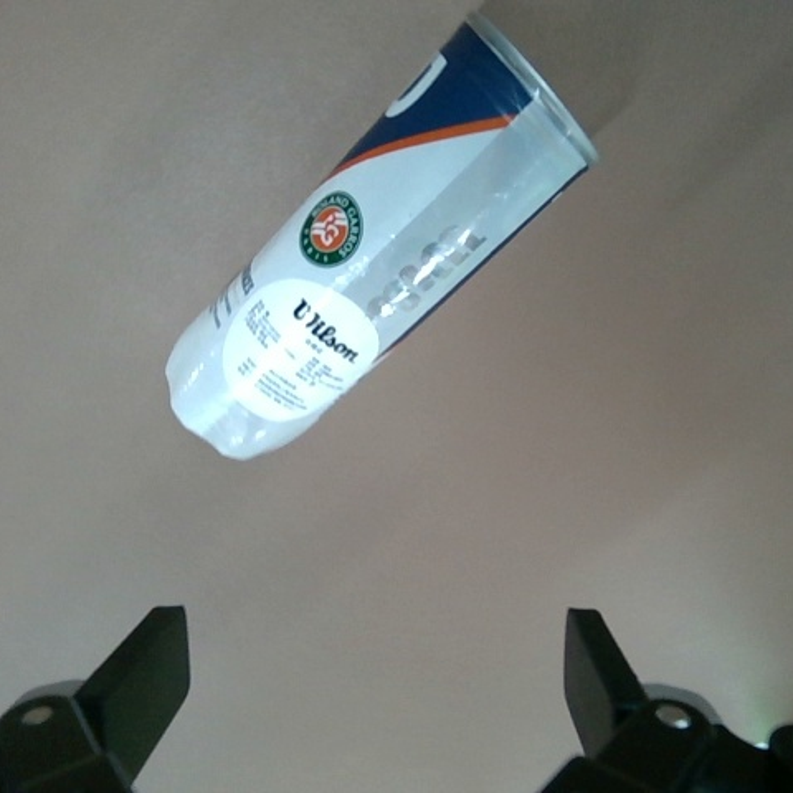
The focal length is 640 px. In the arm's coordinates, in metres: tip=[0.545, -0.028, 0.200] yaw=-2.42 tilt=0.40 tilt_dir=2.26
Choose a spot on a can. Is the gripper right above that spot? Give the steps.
Can: pixel (479, 144)
Where the gripper would land: (401, 340)
Gap right in the picture ≈ 0.033 m
Gap up in the picture ≈ 0.107 m
Picture right, in the arm's axes = (cos(yaw), sin(yaw)) = (cos(-2.42), sin(-2.42)) = (-0.751, -0.661)
Picture up, in the arm's axes = (-sin(yaw), cos(yaw)) = (0.661, -0.751)
Move = gap right * picture right + gap up * picture up = 0.033 * (-0.751, -0.661) + 0.107 * (0.661, -0.751) = (0.046, -0.102) m
Target = tip + move = (0.545, -0.028) + (0.046, -0.102) = (0.591, -0.130) m
Distance to move = sqrt(0.046^2 + (-0.102)^2) = 0.112 m
Lined up (within 0.02 m)? 0.112 >= 0.02, so no
